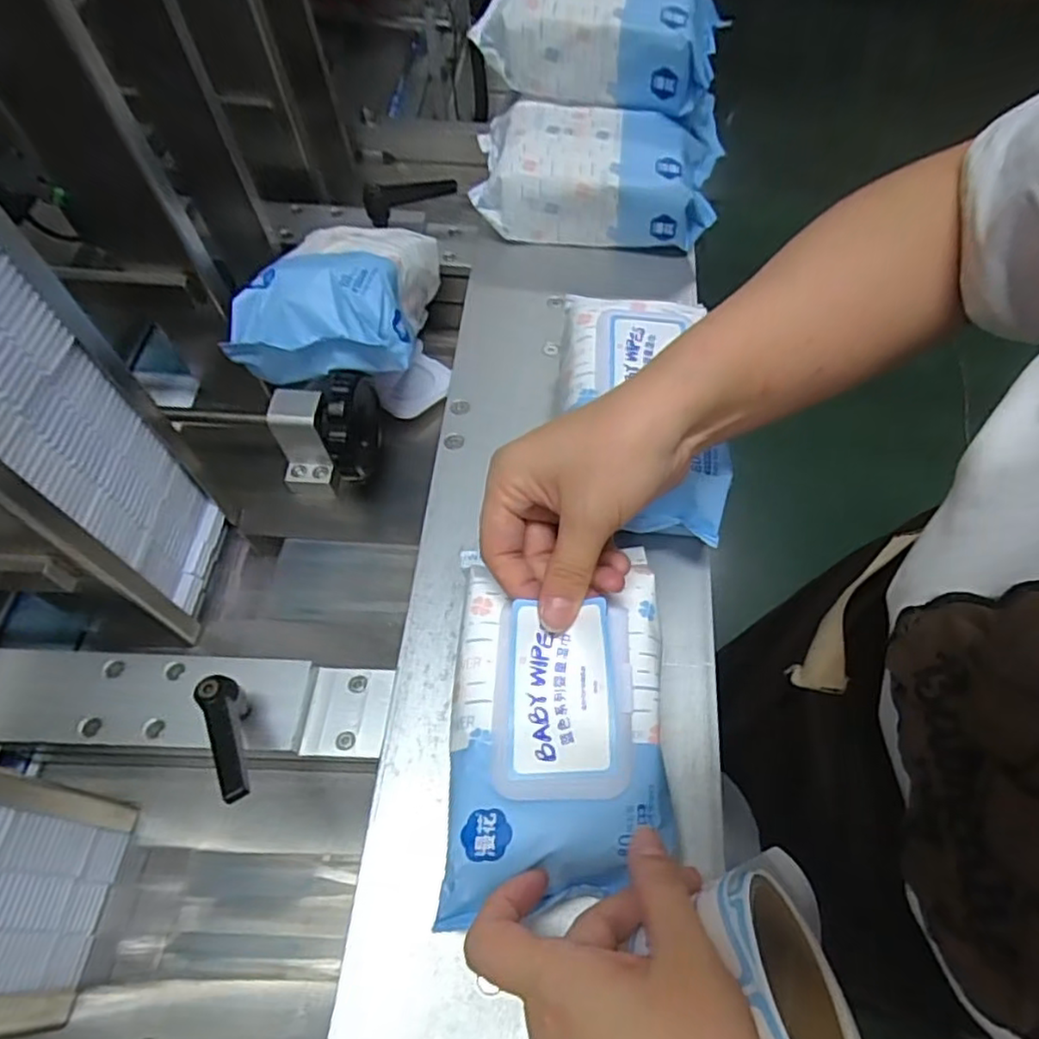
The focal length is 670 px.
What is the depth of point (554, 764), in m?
0.284
